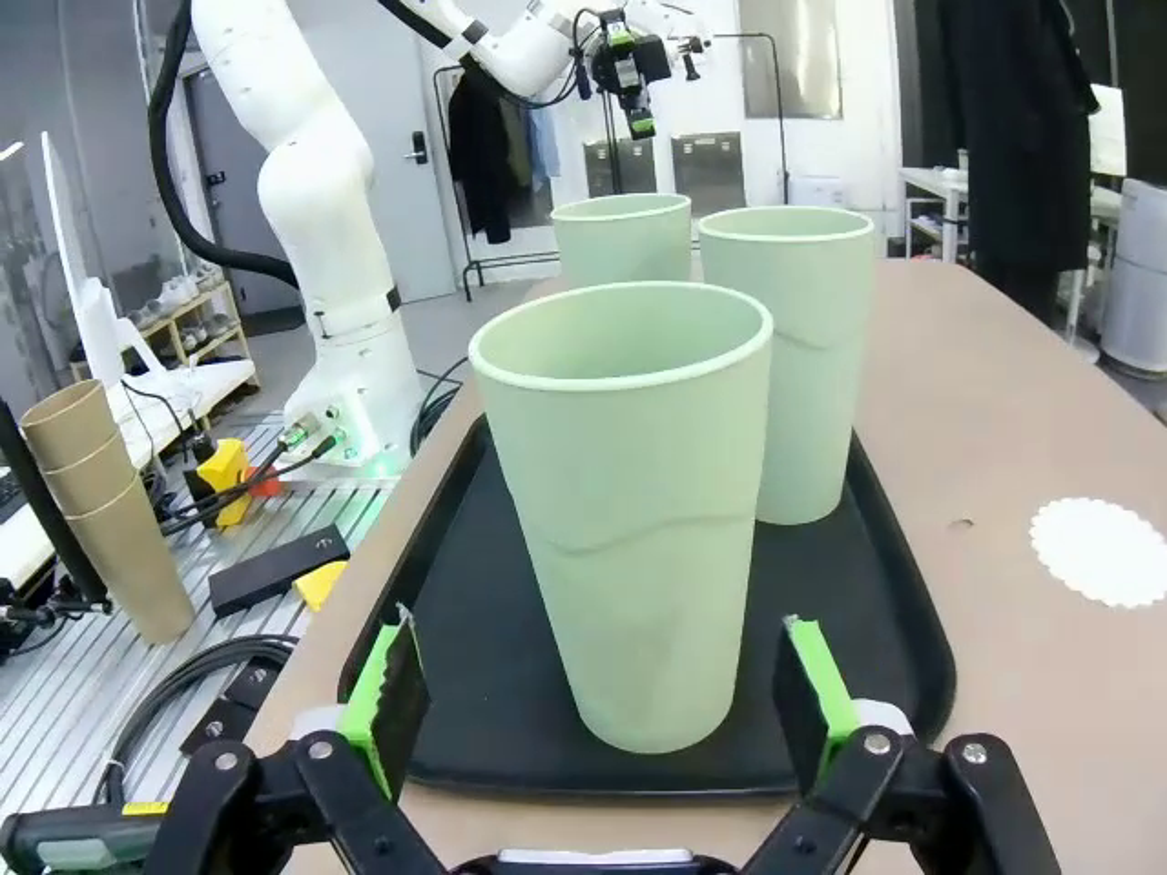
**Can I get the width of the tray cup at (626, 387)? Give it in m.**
0.072

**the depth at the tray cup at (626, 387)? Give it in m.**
0.149

